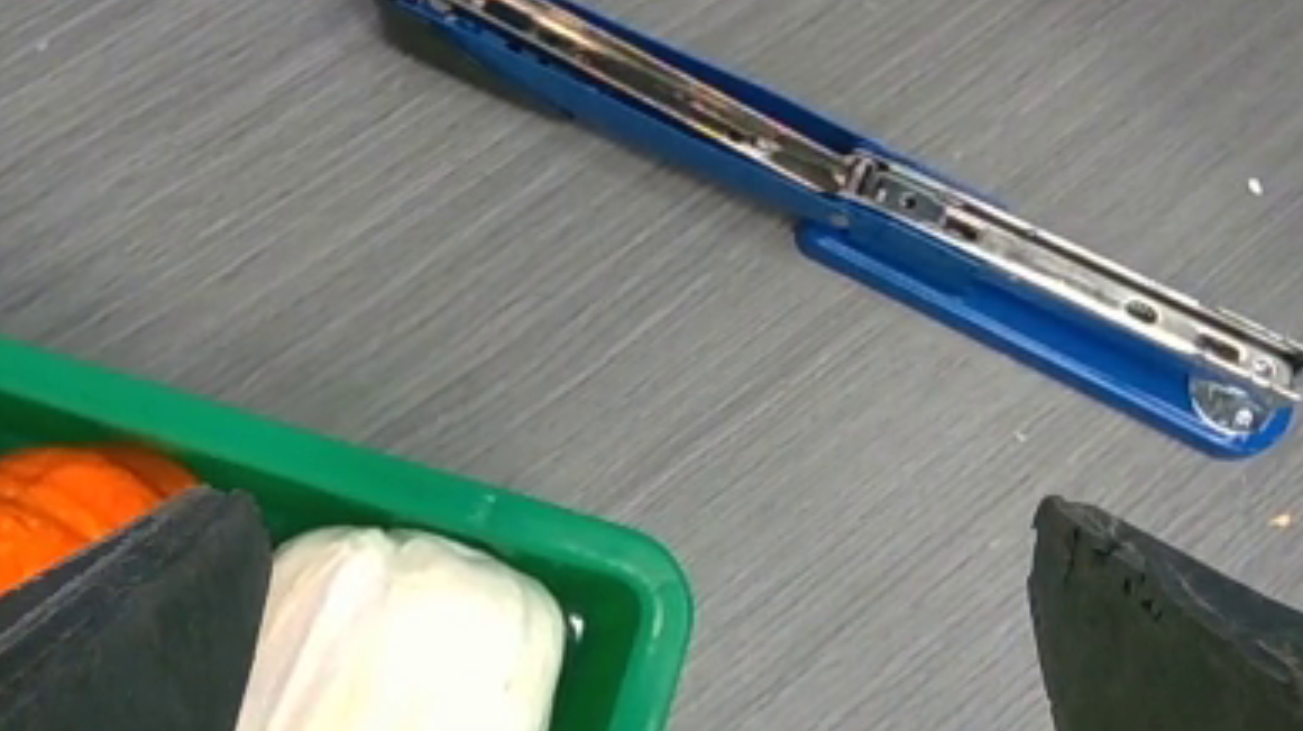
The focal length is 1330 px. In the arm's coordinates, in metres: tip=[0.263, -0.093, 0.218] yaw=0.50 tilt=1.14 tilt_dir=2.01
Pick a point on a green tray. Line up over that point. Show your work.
Green tray: at (31, 395)
Where the gripper would land: (564, 613)
Offset right in the image: about -0.114 m
Offset up in the image: about 0.044 m
Image right, in the arm's axes = (cos(yaw), sin(yaw)) = (cos(0.50), sin(0.50)) = (0.878, 0.479)
Image up, in the arm's axes = (-sin(yaw), cos(yaw)) = (-0.479, 0.878)
Move = offset right * image right + offset up * image up = -0.114 * (0.878, 0.479) + 0.044 * (-0.479, 0.878) = (-0.121, -0.016) m
New position = tip + move = (0.263, -0.093) + (-0.121, -0.016) = (0.142, -0.109) m
Distance to move = sqrt((-0.121)^2 + (-0.016)^2) = 0.122 m
Lined up before the move (within 0.02 m)? 0.122 >= 0.02, so no
